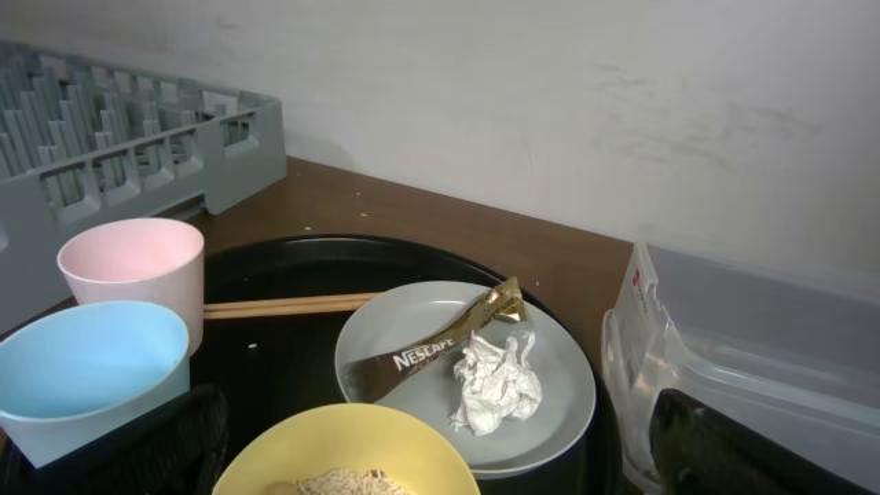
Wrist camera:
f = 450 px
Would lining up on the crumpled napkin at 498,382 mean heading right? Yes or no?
yes

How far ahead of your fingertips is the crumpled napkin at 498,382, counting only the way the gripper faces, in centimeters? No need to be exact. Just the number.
16

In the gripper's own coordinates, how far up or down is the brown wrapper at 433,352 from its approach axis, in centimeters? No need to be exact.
down 13

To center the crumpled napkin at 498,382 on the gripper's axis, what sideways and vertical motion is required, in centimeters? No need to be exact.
right 4, down 14

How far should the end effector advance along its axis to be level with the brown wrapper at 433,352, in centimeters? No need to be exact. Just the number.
18

